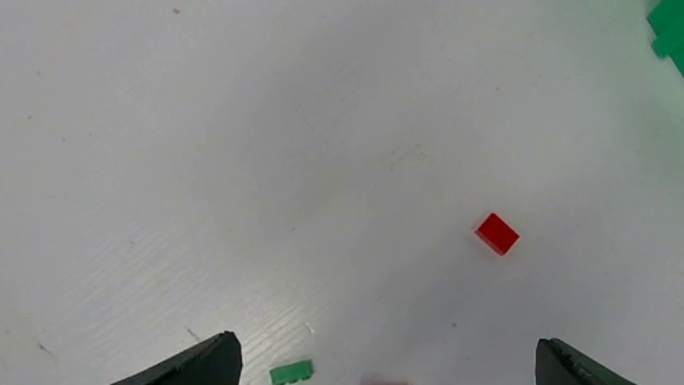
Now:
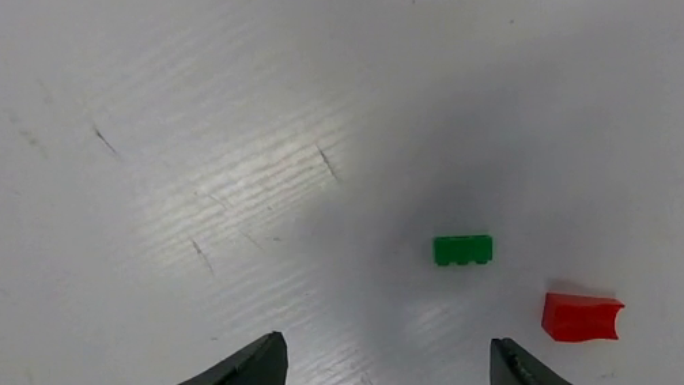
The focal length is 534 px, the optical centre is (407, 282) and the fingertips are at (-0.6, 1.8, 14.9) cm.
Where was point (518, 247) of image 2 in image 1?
[331, 364]
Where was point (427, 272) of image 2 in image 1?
out of view
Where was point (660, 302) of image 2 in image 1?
[437, 381]
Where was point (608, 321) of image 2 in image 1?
out of view
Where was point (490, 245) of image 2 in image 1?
[310, 366]
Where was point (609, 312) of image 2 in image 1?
out of view
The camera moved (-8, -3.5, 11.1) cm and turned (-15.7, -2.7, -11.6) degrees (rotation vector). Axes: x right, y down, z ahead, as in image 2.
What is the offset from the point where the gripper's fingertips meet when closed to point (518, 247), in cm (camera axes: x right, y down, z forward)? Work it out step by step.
Match in image 1: (331, 364)
Lens distortion: small
Corrected for the turn = (331, 364) rotated by (15.7, 2.7, 11.6) degrees = (357, 203)
Disparity in x = 357 - 518 = -161 px
Pixels from centre = 357 - 407 = -50 px
Depth = (focal length * move right - pixels from centre * move ahead) / disparity = (534 * (-8) - (-50) * 11.1) / (-161) = (-4272 - (-555)) / (-161) = -3717 / (-161) = 23.1 cm
Right of the camera = (x - centre x) * depth / focal length = (518 - 407) * 23.1 / 534 = 4.8 cm
Down from the camera = (y - centre y) * depth / focal length = (247 - 282) * 23.1 / 534 = -1.5 cm
Offset = (right, down, depth) - fingertips = (4.8, -1.5, 23.1) - (-0.6, 1.8, 14.9) = (5.4, -3.3, 8.2) cm
Would the fingertips close on that exact spot? no
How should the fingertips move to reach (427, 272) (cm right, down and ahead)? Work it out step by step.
Match in image 1: out of view, so can't triangulate
Depth by eye ≈ 22.4 cm
Right of the camera = (x - centre x) * depth / focal length = (427 - 407) * 22.4 / 534 = 0.8 cm
Down from the camera = (y - centre y) * depth / focal length = (272 - 282) * 22.4 / 534 = -0.4 cm
Offset = (right, down, depth) - fingertips = (0.8, -0.4, 22.4) - (-0.6, 1.8, 14.9) = (1.4, -2.2, 7.5) cm
Would the fingertips close on that exact spot? no
